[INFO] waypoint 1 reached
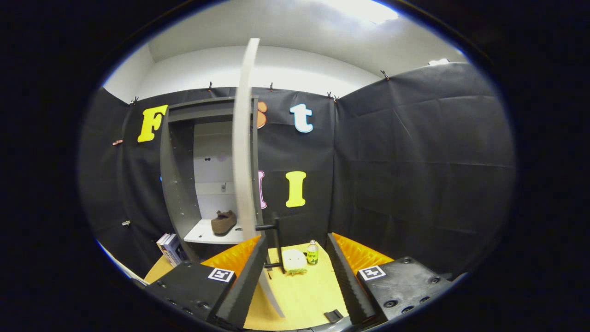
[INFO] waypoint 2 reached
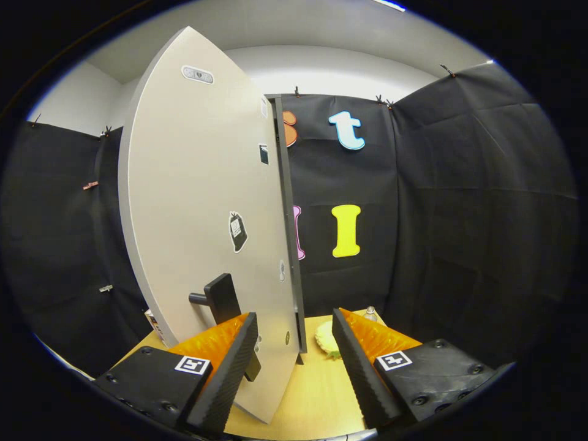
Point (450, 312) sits 0.595 m from the camera.
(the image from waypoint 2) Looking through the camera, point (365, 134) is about 0.936 m away.
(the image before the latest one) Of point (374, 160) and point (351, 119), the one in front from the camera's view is point (374, 160).
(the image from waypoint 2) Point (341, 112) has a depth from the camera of 0.916 m.
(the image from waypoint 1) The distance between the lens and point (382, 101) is 0.716 m.
